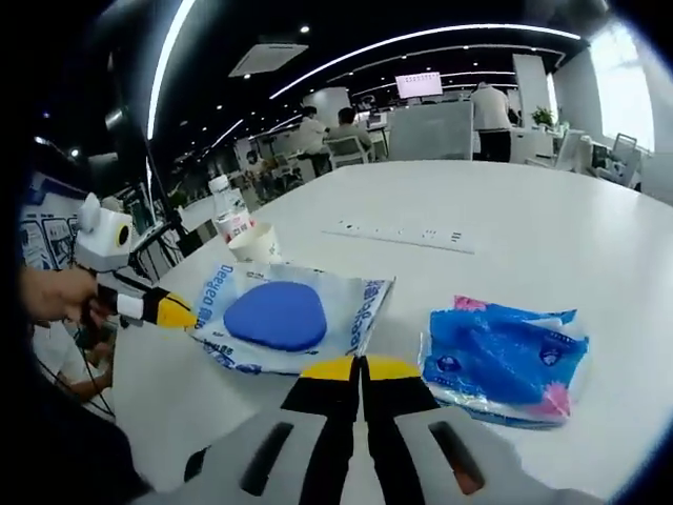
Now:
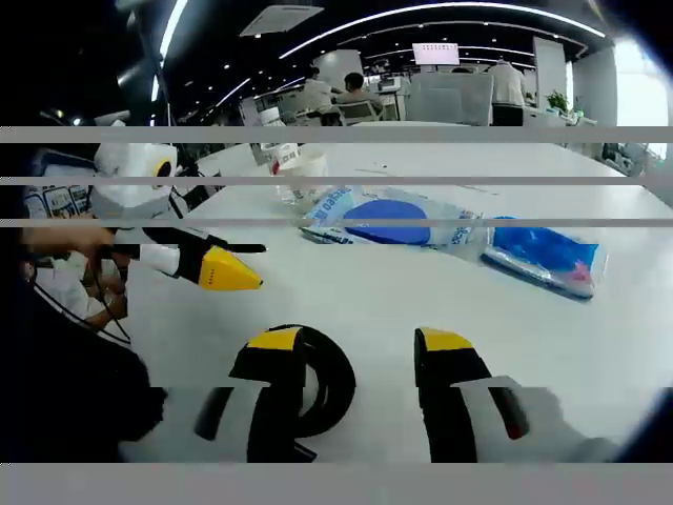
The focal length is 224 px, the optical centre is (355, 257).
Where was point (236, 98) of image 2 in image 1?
[230, 139]
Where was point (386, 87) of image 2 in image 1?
[374, 124]
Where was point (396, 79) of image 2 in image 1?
[383, 115]
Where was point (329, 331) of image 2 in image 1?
hidden
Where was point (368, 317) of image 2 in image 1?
hidden
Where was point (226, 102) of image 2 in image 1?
[221, 143]
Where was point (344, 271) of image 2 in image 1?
hidden
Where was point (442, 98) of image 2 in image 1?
[423, 132]
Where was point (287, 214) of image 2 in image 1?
hidden
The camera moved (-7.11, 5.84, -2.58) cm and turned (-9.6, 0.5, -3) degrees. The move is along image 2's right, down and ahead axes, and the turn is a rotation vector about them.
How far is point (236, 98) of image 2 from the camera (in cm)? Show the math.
Same point in image 1: (230, 139)
Lens distortion: too large to triangulate
Depth by eye ≈ 391.3 cm
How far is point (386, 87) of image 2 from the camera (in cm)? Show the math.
Same point in image 1: (374, 124)
Lens distortion: too large to triangulate
Depth by eye ≈ 280.3 cm
